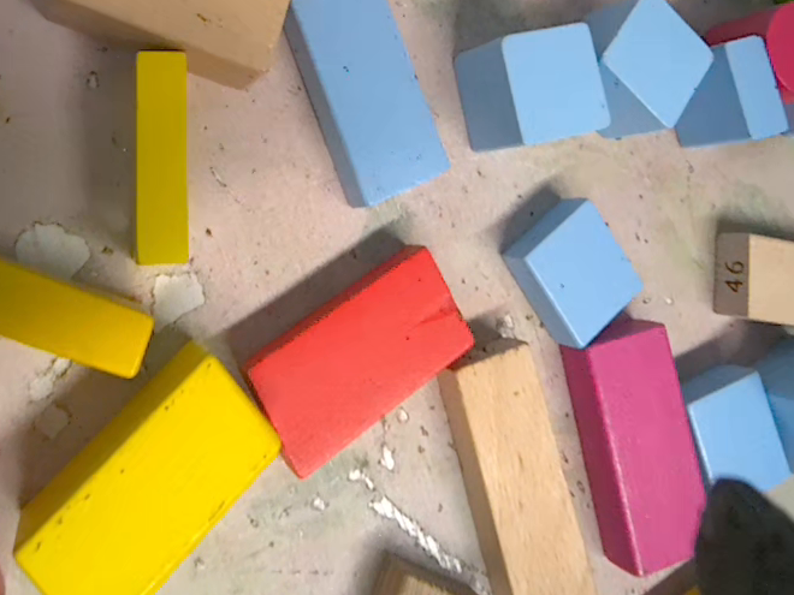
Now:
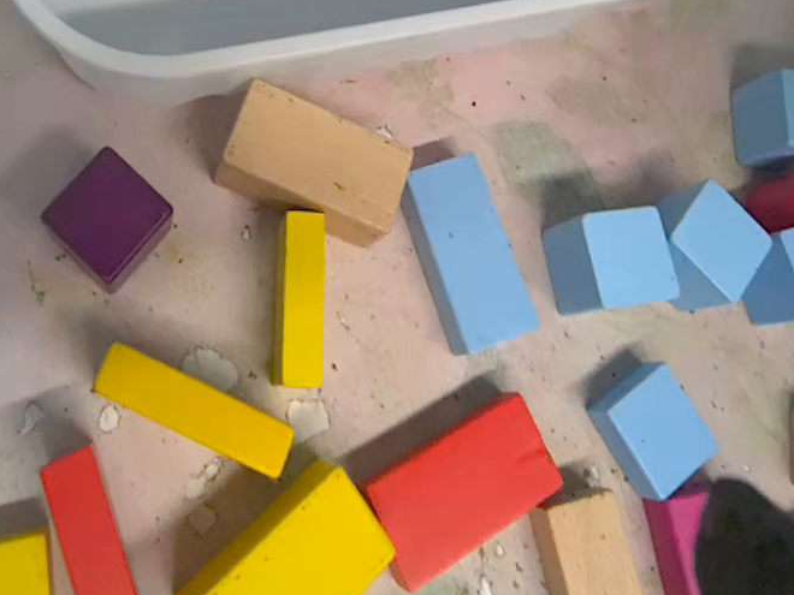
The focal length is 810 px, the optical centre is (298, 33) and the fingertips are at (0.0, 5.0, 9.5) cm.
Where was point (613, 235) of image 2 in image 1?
[536, 59]
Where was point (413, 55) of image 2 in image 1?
out of view
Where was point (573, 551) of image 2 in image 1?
[483, 411]
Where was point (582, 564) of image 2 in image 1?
[493, 424]
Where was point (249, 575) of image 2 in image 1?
[101, 492]
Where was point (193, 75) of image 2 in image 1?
out of view
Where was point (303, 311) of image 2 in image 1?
[163, 172]
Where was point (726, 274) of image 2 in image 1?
[661, 97]
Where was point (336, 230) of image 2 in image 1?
[203, 70]
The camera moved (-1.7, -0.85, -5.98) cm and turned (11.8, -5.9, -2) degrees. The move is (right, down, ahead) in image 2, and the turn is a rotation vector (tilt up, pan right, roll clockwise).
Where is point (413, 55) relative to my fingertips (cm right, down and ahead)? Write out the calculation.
Same point in image 1: out of view, so can't triangulate
Depth ≈ 30.4 cm
Right of the camera = (x - centre x) × depth / focal length = (413 - 298) × 30.4 / 810 = 4.3 cm
Down from the camera = (y - centre y) × depth / focal length = (55 - 33) × 30.4 / 810 = 0.8 cm
Offset = (right, down, depth) - fingertips = (4.3, 0.8, 30.4) - (0.0, 5.0, 9.5) = (4.3, -4.2, 20.9) cm
Between the fingers? no
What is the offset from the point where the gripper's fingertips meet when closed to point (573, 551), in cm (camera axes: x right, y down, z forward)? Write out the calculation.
Same point in image 1: (483, 411)
Lens distortion: small, but non-square pixels can throw off triangulation
Depth ≈ 25.2 cm
Right of the camera ≈ 8.6 cm
Down from the camera ≈ 15.0 cm
Offset = (right, down, depth) - fingertips = (8.6, 15.0, 25.2) - (0.0, 5.0, 9.5) = (8.6, 10.0, 15.7) cm
Between the fingers? no
